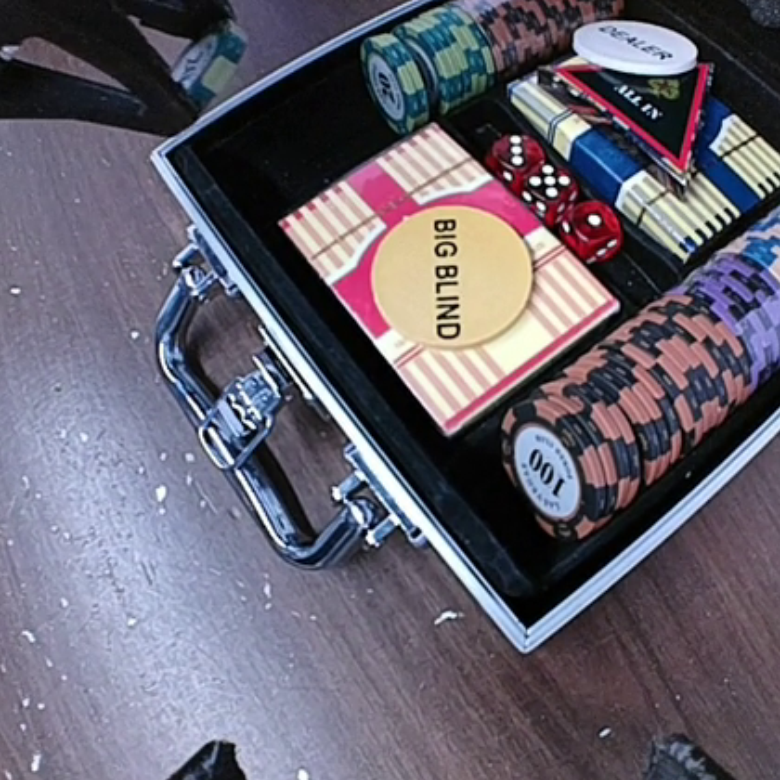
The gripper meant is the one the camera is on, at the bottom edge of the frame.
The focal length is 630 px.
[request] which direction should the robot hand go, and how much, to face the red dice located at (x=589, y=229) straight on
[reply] right: 48 mm, up: 72 mm
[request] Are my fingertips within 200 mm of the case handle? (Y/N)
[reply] Y
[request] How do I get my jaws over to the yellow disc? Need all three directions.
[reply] right: 3 mm, up: 61 mm, forward: 121 mm
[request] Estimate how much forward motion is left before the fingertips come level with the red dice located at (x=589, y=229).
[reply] 146 mm
